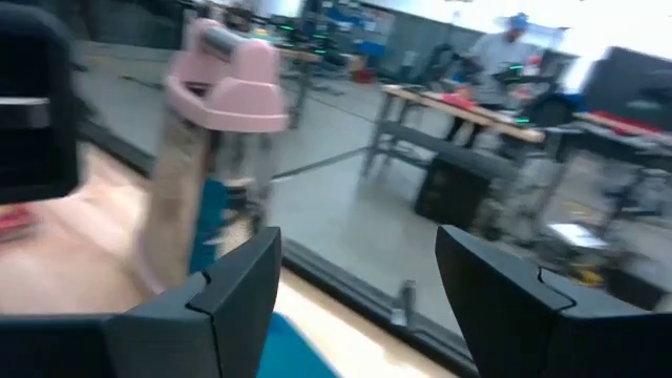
Which of the surface at (256, 89) and the surface at (72, 19) is the camera farther from?
=> the surface at (72, 19)
Distance of the surface at (256, 89) relative to the surface at (670, 249)?
=> 442 cm
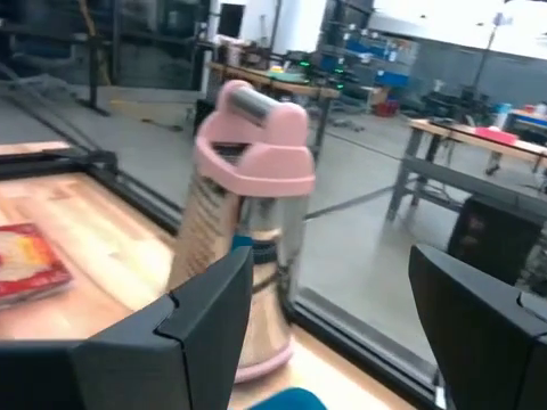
Which of the surface at (384, 87) and the surface at (487, 119) is the camera farther from?
=> the surface at (384, 87)
Distance of the surface at (388, 313) relative to the surface at (35, 120)?
=> 352 cm
